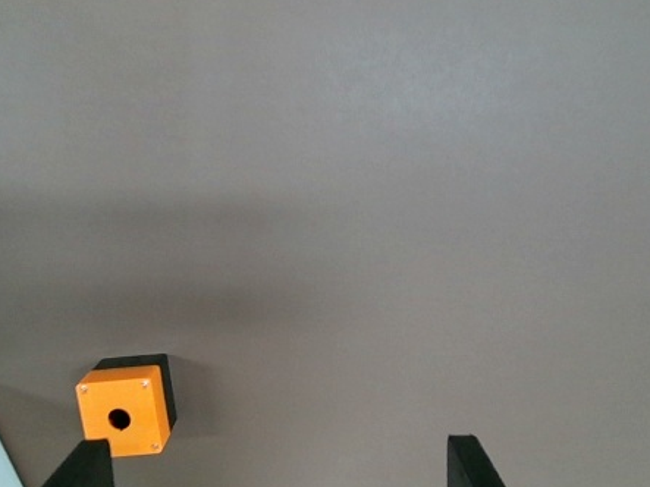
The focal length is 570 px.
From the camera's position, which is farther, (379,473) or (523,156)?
(379,473)

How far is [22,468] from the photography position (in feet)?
2.02

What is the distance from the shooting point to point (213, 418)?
23.93 inches

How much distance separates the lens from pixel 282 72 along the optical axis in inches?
21.13

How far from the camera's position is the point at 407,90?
0.54m

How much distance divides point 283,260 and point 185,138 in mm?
153

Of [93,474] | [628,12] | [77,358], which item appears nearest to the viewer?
[93,474]

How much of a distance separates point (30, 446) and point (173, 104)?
0.40 metres

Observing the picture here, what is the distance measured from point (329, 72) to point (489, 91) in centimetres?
15.4

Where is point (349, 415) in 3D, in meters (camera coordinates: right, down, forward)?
(0.026, 0.184, 0.609)

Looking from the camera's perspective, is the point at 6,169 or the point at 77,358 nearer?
the point at 6,169

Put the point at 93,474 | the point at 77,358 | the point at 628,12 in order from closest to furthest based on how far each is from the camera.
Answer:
the point at 93,474
the point at 628,12
the point at 77,358

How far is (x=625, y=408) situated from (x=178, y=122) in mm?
553

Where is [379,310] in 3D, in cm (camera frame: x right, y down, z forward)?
(5.5, 6.8, 58.5)

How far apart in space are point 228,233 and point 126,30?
0.21 meters

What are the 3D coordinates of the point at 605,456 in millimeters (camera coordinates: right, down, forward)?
(306, 233, 621)

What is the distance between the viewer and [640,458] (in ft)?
2.04

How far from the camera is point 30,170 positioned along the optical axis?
0.55 metres

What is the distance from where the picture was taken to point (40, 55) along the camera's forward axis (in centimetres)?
53.1

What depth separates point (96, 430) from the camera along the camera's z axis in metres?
0.54

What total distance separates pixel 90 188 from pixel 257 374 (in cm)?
25.5

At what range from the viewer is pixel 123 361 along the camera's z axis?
58.4 cm

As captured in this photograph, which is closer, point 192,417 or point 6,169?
point 6,169
